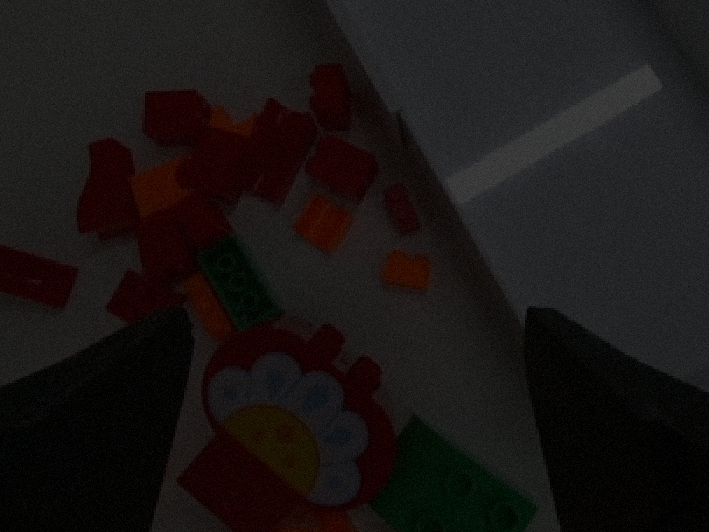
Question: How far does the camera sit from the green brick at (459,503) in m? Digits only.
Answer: 0.207

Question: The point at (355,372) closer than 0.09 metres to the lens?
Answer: no

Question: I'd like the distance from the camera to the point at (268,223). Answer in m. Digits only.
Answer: 0.248

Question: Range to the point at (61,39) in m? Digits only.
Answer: 0.269

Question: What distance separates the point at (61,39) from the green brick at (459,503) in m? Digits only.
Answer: 0.228

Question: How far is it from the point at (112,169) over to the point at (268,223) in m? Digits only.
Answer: 0.058

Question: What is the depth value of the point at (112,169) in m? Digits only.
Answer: 0.243

